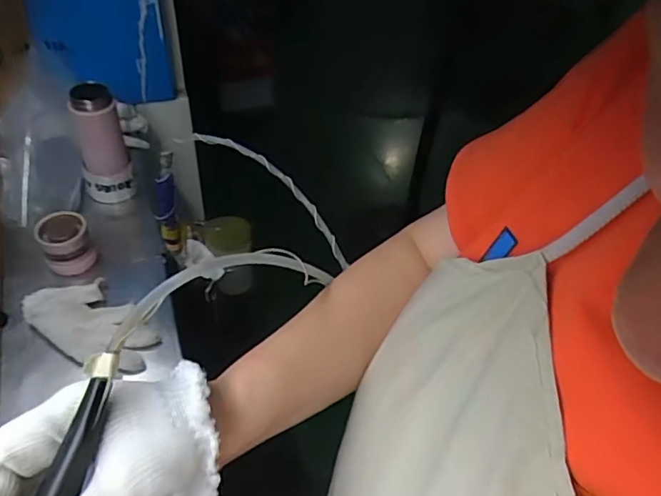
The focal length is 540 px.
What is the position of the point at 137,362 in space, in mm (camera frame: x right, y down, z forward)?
(-246, 146, 688)

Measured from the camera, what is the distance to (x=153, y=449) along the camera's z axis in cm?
24.5

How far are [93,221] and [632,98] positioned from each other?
858mm

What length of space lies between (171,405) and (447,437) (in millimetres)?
133

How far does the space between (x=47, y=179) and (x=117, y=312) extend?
0.360 meters

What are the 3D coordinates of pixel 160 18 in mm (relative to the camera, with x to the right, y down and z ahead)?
(-313, -424, 998)

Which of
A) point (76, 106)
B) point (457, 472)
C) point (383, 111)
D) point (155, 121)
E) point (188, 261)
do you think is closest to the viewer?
point (457, 472)

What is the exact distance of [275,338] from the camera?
1.112 feet

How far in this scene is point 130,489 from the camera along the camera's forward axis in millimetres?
233

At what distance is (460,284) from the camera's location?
0.874 feet

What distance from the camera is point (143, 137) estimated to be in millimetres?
1032

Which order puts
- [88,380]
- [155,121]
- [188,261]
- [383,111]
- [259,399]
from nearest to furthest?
[88,380] → [259,399] → [188,261] → [155,121] → [383,111]

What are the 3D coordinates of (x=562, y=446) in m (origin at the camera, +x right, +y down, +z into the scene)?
(0.080, 0.069, 0.188)

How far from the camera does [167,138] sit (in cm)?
111.7

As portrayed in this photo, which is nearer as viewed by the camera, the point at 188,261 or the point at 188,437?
the point at 188,437

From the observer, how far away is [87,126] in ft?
2.591

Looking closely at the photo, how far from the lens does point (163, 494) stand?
0.241m

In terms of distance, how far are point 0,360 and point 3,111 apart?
1.367ft

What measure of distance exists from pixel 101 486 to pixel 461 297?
18.3cm

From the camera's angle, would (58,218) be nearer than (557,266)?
No

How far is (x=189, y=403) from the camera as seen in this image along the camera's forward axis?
266mm

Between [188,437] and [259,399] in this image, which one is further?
[259,399]

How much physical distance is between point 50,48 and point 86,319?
496 millimetres
